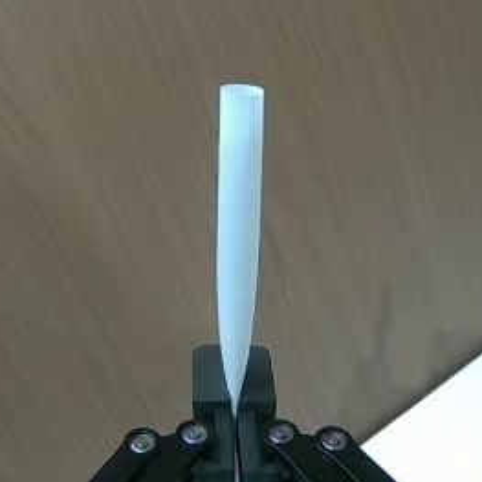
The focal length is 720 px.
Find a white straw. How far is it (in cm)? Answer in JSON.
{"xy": [239, 140], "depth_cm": 15.7}
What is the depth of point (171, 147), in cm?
41.4
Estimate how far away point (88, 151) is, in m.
0.394
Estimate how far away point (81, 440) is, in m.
0.419
